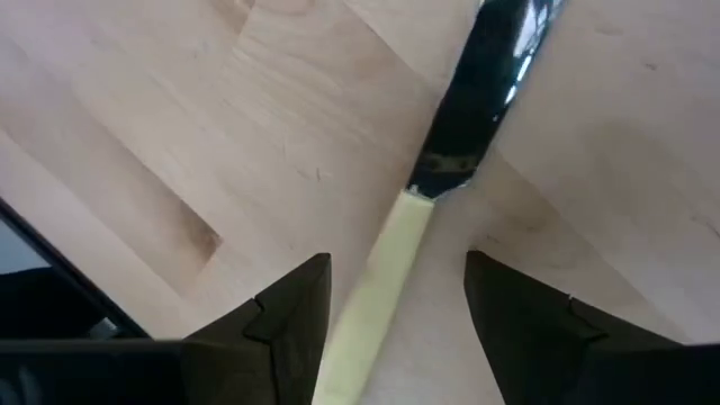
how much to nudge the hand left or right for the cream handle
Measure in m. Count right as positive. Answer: -0.009
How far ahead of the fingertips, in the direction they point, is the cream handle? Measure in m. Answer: 0.005
